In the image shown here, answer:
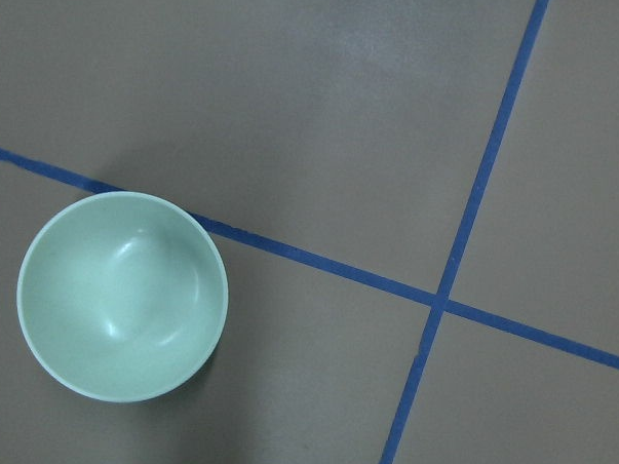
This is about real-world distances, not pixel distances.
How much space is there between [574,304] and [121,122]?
1.244 feet

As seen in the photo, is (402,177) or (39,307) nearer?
(39,307)

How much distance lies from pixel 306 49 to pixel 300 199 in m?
0.12

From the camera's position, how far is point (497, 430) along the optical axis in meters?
0.37

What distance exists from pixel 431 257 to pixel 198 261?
0.581 feet

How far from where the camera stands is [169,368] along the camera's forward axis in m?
0.33

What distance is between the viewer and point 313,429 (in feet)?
1.21

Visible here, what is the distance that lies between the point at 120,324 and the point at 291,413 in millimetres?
145

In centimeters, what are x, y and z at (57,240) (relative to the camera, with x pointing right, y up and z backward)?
(-16.9, -0.6, -32.1)

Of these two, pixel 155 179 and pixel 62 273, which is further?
pixel 155 179

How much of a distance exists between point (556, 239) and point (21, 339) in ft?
1.38

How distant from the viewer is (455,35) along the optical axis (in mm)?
369

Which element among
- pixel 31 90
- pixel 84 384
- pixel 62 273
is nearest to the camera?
pixel 84 384

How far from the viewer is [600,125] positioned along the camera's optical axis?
0.37 metres

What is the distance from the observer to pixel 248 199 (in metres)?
0.37

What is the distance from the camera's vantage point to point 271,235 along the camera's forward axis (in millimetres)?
366

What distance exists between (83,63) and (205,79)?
9.3 centimetres

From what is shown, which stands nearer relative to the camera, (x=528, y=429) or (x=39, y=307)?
(x=39, y=307)

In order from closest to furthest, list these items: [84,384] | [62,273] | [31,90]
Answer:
[84,384], [62,273], [31,90]

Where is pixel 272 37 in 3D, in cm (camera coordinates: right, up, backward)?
(-2.9, 15.1, -36.5)

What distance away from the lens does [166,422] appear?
1.198ft

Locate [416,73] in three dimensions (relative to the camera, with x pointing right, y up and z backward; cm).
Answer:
(8.3, 12.4, -36.8)

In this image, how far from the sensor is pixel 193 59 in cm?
36.4
